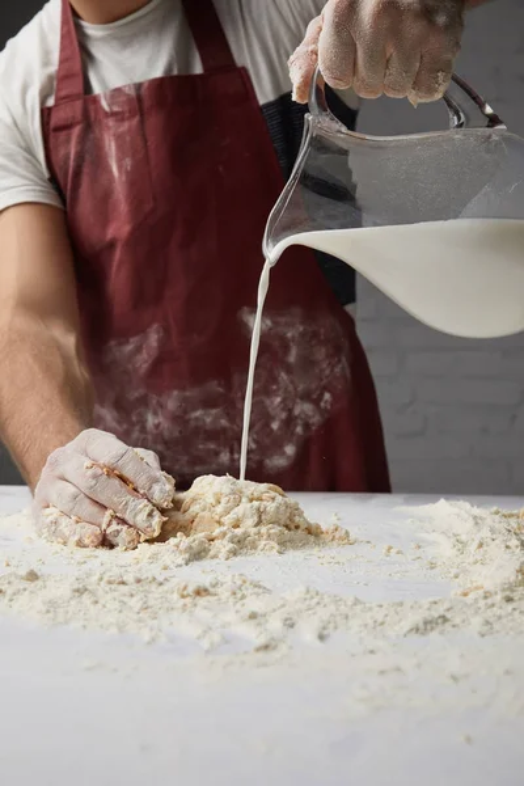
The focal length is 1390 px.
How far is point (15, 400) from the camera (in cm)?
129.6
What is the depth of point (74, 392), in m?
1.308
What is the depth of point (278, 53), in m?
1.378
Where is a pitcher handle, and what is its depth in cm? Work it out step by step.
Location: (453, 100)
Opposite edges: (309, 97), (498, 115)
Size in the image = sqrt((498 - 309)^2 + (115 - 97)^2) = 190 px
Real size: about 14.0 cm
Distance from the camera = focal length * real size / size in the image = 1390 * 14.0 / 190 = 102.4 cm
